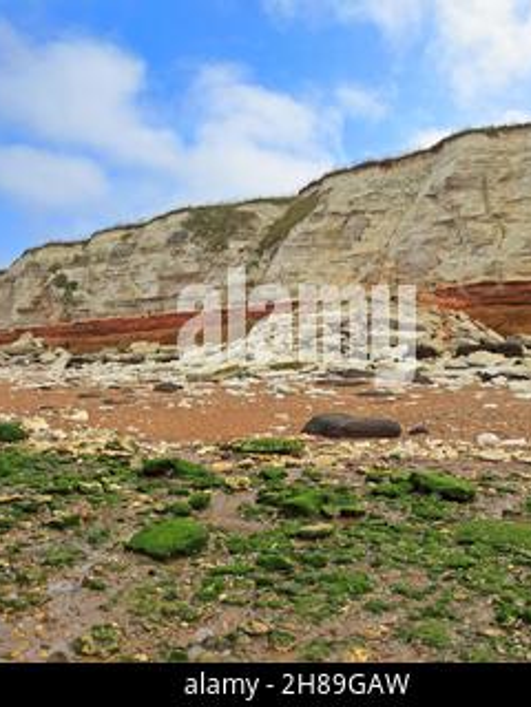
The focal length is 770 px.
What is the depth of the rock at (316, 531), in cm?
810.2
